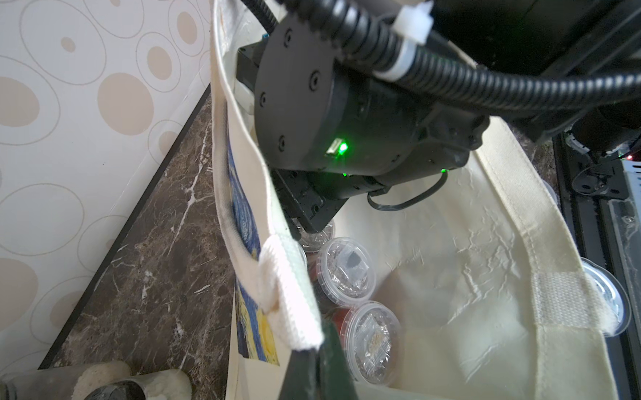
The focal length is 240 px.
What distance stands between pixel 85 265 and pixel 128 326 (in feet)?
0.494

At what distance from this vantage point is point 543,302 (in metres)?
0.164

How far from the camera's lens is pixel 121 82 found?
1.424 feet

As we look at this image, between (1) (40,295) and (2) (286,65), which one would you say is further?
(1) (40,295)

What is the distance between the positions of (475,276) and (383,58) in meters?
0.210

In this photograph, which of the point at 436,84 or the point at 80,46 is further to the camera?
the point at 80,46

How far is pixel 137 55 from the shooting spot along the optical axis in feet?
1.477

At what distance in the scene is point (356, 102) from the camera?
0.264 feet

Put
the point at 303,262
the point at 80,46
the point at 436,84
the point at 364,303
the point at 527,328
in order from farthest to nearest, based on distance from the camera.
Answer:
the point at 80,46 > the point at 364,303 > the point at 527,328 > the point at 303,262 > the point at 436,84

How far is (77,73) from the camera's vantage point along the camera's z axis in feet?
1.215

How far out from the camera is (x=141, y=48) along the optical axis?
45.4 cm

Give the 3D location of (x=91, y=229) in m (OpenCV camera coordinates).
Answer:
(-0.411, 0.050, 0.431)

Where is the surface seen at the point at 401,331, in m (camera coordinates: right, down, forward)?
(0.079, 0.120, 0.241)

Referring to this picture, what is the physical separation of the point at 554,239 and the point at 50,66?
611 mm

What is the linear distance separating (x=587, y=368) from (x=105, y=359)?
53.9cm

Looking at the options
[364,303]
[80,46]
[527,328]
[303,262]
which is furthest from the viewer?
[80,46]

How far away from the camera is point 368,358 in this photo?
221 millimetres

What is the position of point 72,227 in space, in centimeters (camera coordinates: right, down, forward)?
(-41.8, 4.3, 40.4)

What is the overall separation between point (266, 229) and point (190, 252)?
0.391 metres

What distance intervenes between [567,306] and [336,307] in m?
0.168

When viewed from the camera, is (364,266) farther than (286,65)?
Yes

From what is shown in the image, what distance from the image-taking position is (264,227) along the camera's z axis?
0.308ft

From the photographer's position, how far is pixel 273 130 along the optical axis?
10.0 cm
